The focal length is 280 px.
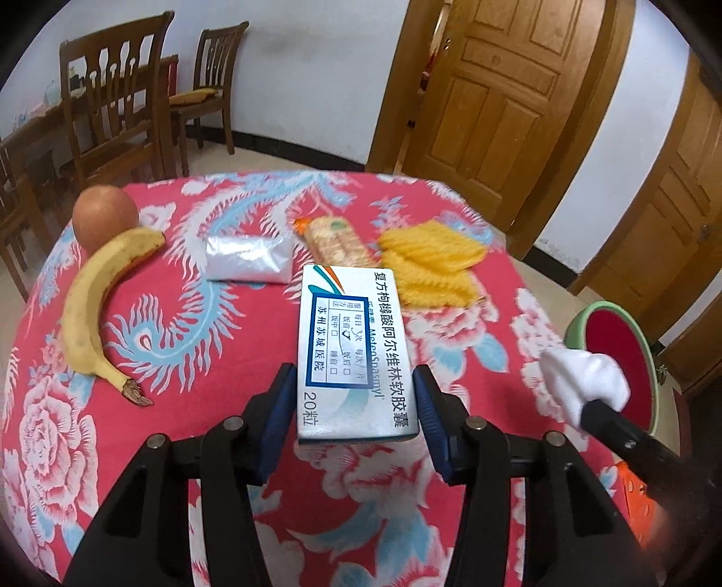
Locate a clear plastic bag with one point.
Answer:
[248,260]

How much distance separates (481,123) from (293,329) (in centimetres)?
156.8

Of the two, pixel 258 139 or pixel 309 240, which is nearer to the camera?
pixel 309 240

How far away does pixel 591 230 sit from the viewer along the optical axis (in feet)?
3.294

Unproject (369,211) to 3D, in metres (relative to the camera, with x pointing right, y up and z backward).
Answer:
(0.012, 0.099, -0.302)

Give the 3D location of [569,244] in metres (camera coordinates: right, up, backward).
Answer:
(1.097, 0.291, -1.119)

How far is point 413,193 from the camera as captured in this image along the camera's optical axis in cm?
35.8

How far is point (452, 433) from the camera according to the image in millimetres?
74

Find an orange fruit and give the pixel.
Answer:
[104,217]

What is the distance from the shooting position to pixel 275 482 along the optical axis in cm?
12.3

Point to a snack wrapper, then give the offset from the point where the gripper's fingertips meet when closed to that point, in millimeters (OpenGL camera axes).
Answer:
[334,239], offset (-20, 84, -95)

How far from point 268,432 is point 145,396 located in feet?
0.403

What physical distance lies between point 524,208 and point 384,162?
0.802 m

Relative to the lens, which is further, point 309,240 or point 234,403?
point 309,240

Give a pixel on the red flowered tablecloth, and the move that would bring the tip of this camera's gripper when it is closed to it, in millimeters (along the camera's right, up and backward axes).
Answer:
[203,343], offset (-105, 5, -36)

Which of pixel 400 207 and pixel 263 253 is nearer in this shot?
pixel 263 253

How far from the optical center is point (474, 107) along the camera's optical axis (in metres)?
1.148

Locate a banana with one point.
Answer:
(95,303)

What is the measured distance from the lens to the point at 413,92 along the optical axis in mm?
1110

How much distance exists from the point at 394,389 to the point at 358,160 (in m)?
1.493

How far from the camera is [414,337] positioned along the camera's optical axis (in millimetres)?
205

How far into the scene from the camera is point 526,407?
18.2 cm
